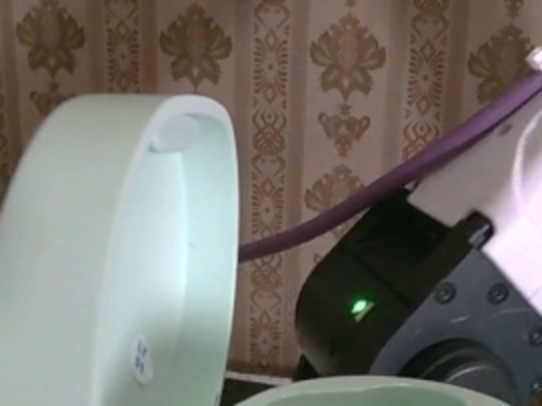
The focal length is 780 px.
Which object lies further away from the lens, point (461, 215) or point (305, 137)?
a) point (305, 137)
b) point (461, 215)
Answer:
a) point (305, 137)
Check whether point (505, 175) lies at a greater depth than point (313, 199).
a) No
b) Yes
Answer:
a) No
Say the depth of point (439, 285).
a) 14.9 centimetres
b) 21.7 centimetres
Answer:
b) 21.7 centimetres
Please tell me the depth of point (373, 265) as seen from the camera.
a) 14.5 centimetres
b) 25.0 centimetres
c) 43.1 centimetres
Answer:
b) 25.0 centimetres
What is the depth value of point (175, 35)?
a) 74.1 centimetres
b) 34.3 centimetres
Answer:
a) 74.1 centimetres
